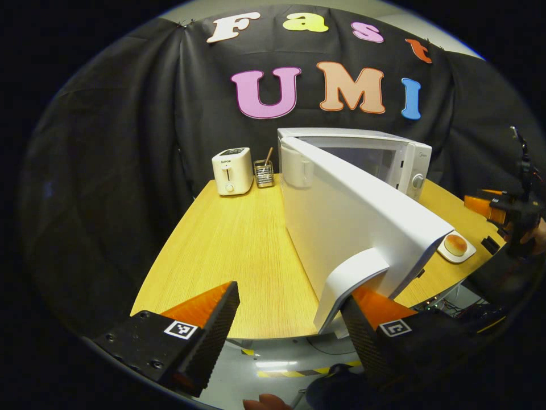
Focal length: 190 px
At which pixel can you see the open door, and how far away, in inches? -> (354, 228), 5.5 in
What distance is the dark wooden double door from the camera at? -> I can't find the dark wooden double door in this picture.
